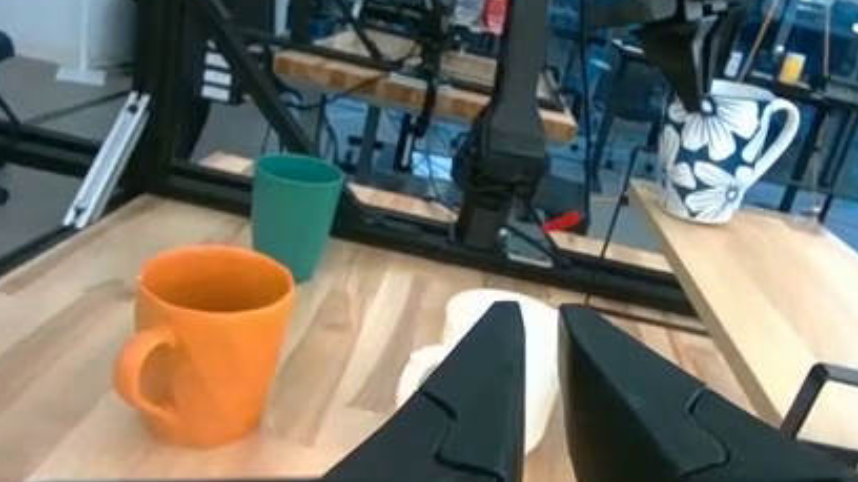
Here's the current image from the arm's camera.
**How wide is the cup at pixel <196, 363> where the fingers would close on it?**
In reality, the cup at pixel <196, 363> is 8.1 cm wide.

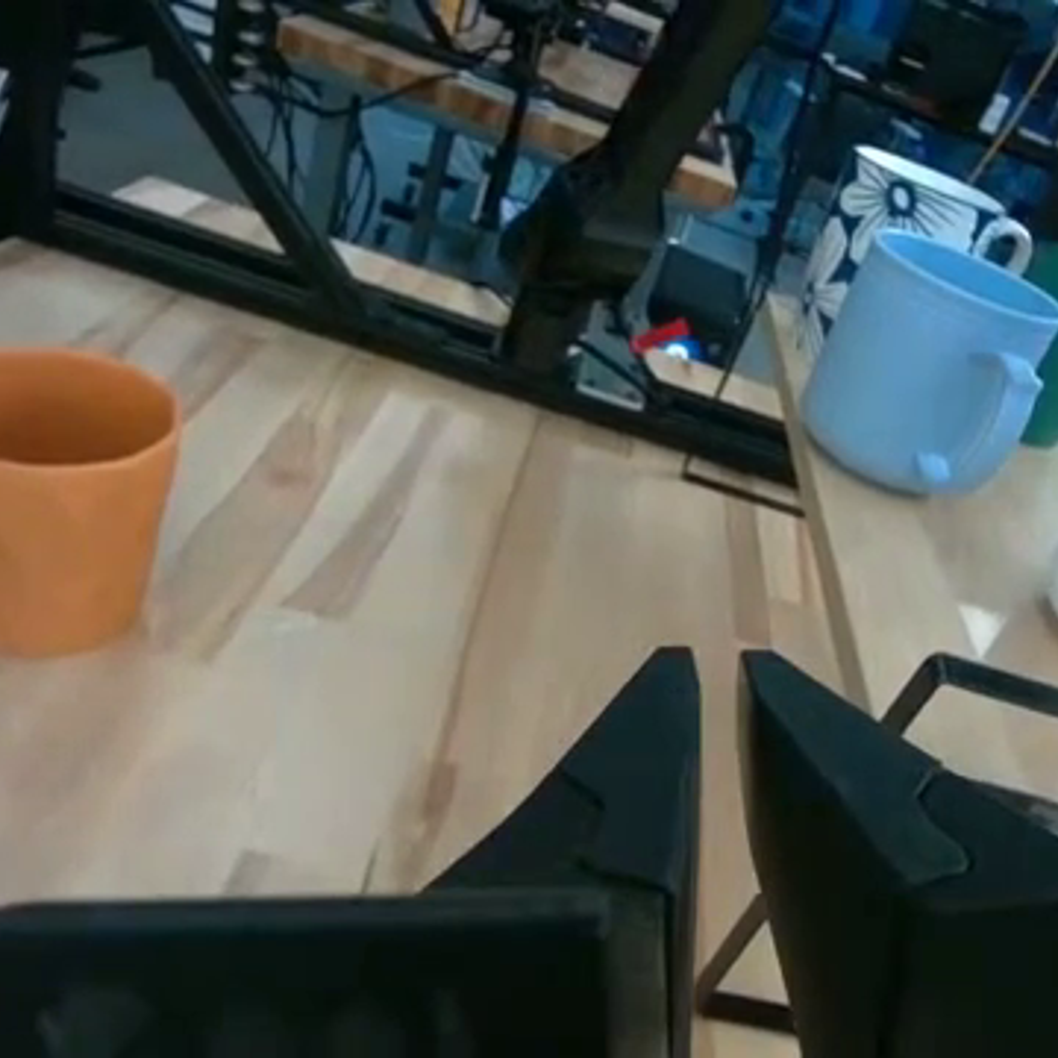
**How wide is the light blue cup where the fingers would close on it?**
In reality, the light blue cup is 8.7 cm wide.

